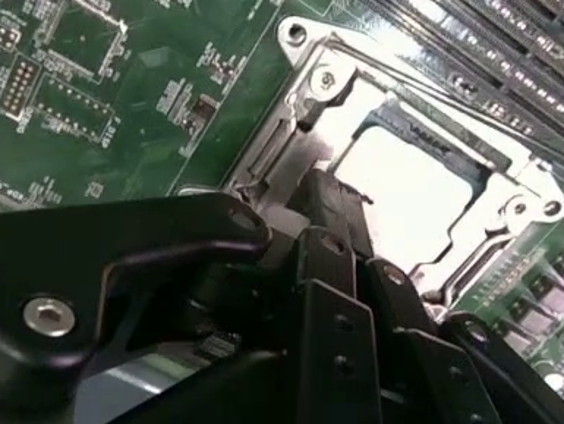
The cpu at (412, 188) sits 16.6 centimetres from the camera.
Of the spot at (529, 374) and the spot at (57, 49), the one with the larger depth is the spot at (57, 49).
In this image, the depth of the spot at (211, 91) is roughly 16.0 centimetres.
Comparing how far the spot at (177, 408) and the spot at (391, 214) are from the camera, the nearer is the spot at (177, 408).
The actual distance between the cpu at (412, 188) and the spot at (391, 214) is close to 1.0 centimetres.
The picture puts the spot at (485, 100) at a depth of 16.2 centimetres.
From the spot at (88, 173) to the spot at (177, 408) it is 11.3 centimetres.
